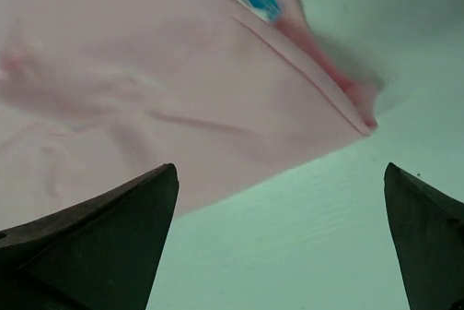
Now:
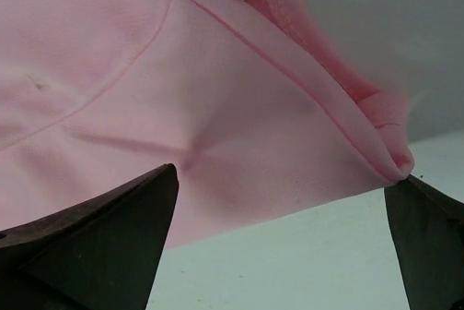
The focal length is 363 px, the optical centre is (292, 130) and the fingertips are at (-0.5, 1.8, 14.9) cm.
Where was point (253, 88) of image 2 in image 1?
[276, 80]
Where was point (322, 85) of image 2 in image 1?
[321, 79]
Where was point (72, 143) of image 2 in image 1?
[149, 121]
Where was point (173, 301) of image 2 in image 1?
[205, 267]
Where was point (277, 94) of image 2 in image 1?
[294, 85]
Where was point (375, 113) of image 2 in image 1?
[354, 96]
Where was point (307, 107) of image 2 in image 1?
[310, 92]
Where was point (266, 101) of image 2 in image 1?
[284, 89]
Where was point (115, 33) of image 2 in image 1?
[189, 46]
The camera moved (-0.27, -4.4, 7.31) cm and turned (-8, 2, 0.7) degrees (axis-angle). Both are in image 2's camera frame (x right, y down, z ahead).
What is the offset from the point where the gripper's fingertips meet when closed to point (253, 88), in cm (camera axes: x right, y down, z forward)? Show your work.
Same point in image 1: (276, 80)
Lens distortion: small
With the camera's turn undone = (276, 80) rotated by (8, -2, -0.7) degrees = (262, 27)
Parallax in y = 27 − 88 = -61 px
Pixels from centre = 27 − 130 = -103 px
Depth = (focal length × move down − pixels from centre × move ahead) / parallax = (363 × (-4.4) − (-103) × 7.31) / (-61) = (-1597.2 − (-752.93)) / (-61) = -844.27 / (-61) = 13.8 cm
Right of the camera = (x − centre x) × depth / focal length = (253 − 292) × 13.8 / 363 = -1.5 cm
Down from the camera = (y − centre y) × depth / focal length = (88 − 130) × 13.8 / 363 = -1.6 cm
Offset = (right, down, depth) − fingertips = (-1.5, -1.6, 13.8) − (-0.5, 1.8, 14.9) = (-1.0, -3.4, -1.1) cm
Between the fingers? no
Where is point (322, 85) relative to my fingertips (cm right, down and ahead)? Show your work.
Same point in image 1: (321, 79)
Lens distortion: small
With the camera's turn undone = (321, 79) rotated by (8, -2, -0.7) degrees = (308, 26)
Parallax in y = 26 − 85 = -59 px
Pixels from centre = 26 − 130 = -104 px
Depth = (focal length × move down − pixels from centre × move ahead) / parallax = (363 × (-4.4) − (-104) × 7.31) / (-59) = (-1597.2 − (-760.24)) / (-59) = -836.96 / (-59) = 14.2 cm
Right of the camera = (x − centre x) × depth / focal length = (322 − 292) × 14.2 / 363 = 1.2 cm
Down from the camera = (y − centre y) × depth / focal length = (85 − 130) × 14.2 / 363 = -1.8 cm
Offset = (right, down, depth) − fingertips = (1.2, -1.8, 14.2) − (-0.5, 1.8, 14.9) = (1.7, -3.6, -0.7) cm
Between the fingers? no
